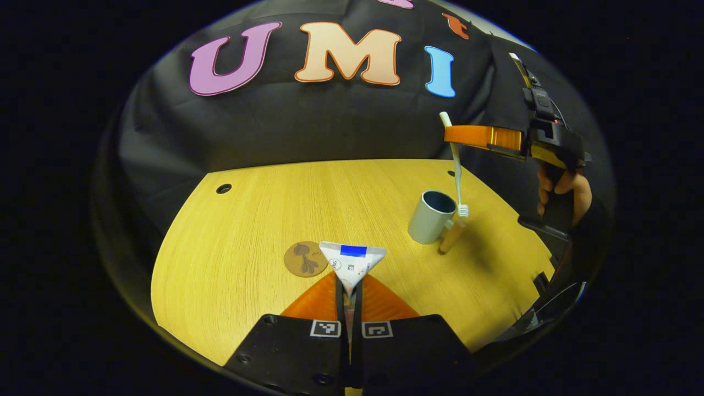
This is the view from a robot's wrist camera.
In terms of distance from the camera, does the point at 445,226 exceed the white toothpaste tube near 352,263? yes
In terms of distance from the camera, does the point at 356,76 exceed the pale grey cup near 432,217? yes
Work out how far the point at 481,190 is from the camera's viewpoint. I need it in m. 0.565 m
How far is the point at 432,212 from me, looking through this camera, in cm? 28.0 cm
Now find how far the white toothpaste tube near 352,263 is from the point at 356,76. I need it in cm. 57.6 cm
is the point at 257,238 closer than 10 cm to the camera no
